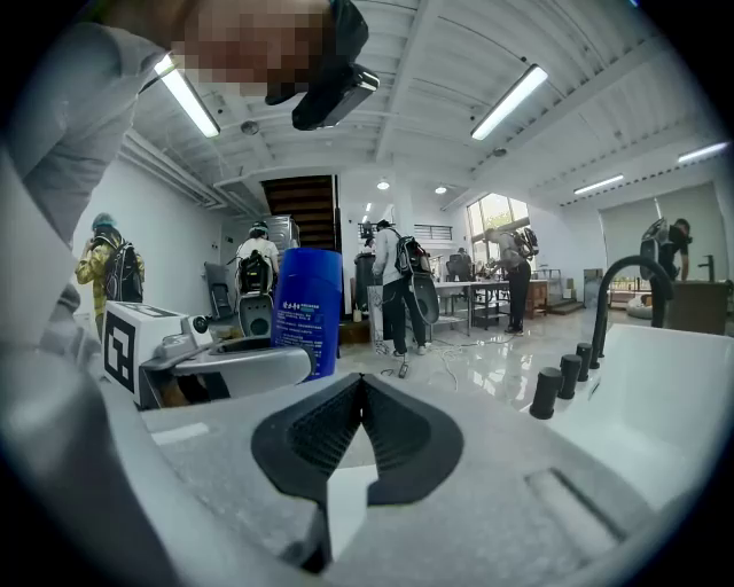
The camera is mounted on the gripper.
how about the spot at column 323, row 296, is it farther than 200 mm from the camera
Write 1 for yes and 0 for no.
0

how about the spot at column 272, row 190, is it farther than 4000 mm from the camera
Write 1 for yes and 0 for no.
0

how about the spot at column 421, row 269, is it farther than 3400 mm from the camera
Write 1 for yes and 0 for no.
0

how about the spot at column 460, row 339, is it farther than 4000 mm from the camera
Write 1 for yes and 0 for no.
0

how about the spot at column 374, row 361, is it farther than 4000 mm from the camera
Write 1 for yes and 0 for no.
0

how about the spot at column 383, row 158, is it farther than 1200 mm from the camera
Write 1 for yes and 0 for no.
1

